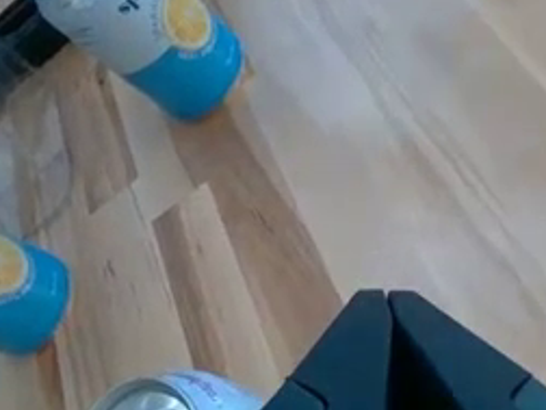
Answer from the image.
Quick check: how far is the spot at [217, 83] from the spot at [141, 191] in centimeters? Format: JSON
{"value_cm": 8.5}
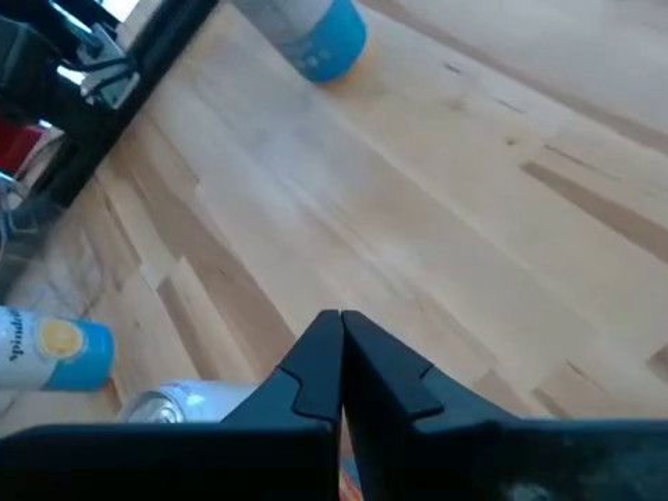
Quick check: how far is the spot at [141, 387] from the spot at [80, 91] in centimeters? Format: JSON
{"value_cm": 33.9}
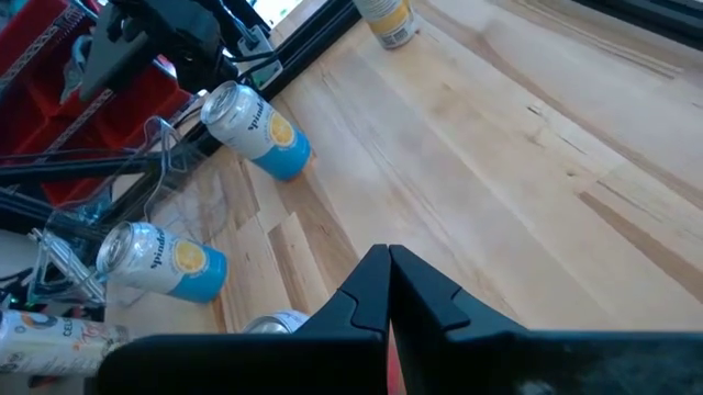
Quick check: how far is the spot at [113, 189] from the spot at [437, 316] in centimeters? Format: JSON
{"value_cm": 78.6}
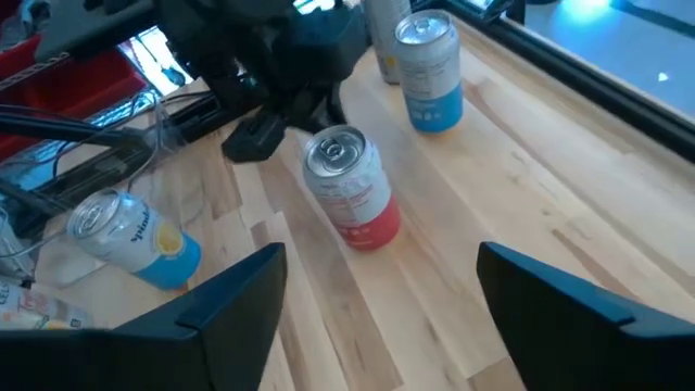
Quick check: how far is the spot at [534, 281] from the spot at [209, 242] in centimeters? Format: JSON
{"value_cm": 41.6}
